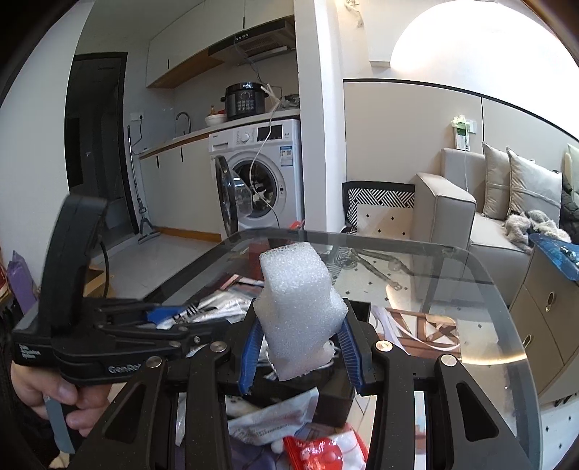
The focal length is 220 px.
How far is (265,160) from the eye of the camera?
1137 millimetres

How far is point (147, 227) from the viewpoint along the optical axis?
1931 millimetres

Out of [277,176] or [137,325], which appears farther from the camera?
[277,176]

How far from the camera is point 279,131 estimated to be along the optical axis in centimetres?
103.8

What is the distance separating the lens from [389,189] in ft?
4.821

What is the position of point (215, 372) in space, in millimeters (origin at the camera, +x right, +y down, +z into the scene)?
(-30, 43, 66)

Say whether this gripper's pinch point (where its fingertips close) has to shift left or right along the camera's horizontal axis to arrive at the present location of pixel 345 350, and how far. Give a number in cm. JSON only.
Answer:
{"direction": "right", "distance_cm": 1.8}

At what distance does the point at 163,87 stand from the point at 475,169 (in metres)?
3.027

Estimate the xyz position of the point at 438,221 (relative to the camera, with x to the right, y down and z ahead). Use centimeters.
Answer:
(54.6, -11.5, 75.3)

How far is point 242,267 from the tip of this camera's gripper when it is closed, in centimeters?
37.0

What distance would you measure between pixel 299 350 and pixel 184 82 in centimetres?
279.3

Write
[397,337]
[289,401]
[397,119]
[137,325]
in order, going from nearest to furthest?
[289,401], [137,325], [397,337], [397,119]

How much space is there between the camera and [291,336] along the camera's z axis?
0.086 metres

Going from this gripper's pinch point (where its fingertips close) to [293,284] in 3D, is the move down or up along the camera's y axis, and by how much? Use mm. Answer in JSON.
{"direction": "up", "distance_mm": 25}

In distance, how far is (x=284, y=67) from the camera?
4.430 feet

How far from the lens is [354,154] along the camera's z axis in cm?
147.2

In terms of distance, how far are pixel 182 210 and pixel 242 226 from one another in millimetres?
805

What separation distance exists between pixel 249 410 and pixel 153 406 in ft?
0.520

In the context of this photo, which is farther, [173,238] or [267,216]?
[173,238]

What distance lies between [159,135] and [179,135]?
9.28 inches

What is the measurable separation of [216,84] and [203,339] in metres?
2.335

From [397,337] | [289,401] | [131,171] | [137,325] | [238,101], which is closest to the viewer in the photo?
[289,401]

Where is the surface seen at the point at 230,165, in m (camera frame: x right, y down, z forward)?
(-0.423, -0.514, 1.220)

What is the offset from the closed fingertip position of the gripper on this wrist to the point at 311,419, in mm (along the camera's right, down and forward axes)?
(8, 118, 31)

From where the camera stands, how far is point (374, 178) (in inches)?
58.85

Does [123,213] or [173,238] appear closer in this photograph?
[173,238]

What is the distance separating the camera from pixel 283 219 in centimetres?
125.5
